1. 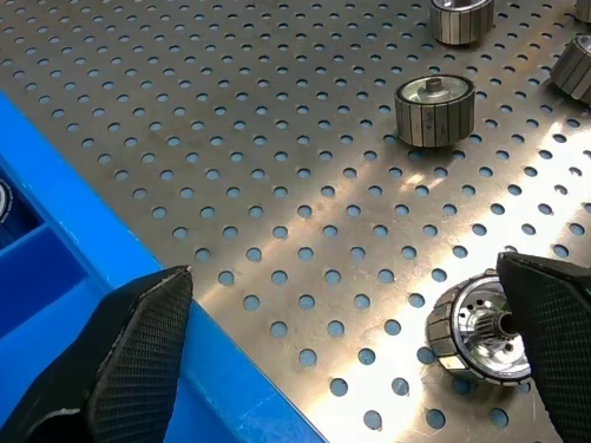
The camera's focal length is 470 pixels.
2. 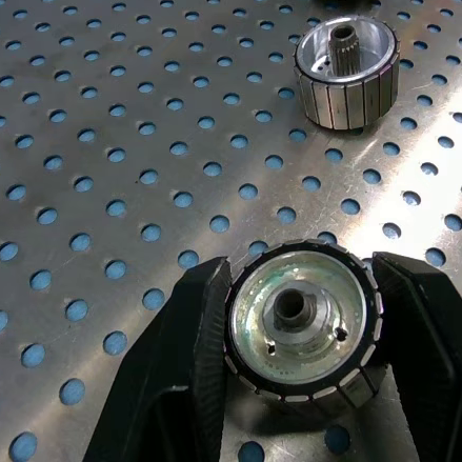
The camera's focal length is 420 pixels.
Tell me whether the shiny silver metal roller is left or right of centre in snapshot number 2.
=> right
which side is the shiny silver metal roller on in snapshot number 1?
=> right
